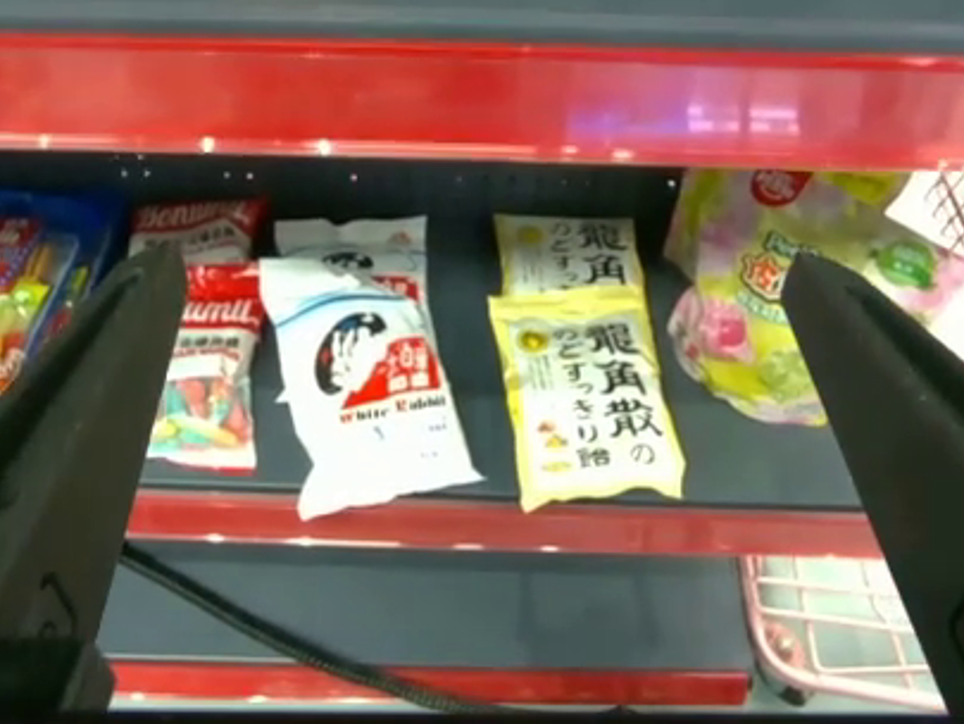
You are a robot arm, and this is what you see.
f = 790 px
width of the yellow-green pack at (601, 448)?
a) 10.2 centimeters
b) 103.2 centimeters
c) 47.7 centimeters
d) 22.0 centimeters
a) 10.2 centimeters
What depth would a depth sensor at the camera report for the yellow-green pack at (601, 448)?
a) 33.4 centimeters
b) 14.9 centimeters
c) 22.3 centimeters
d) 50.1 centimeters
d) 50.1 centimeters
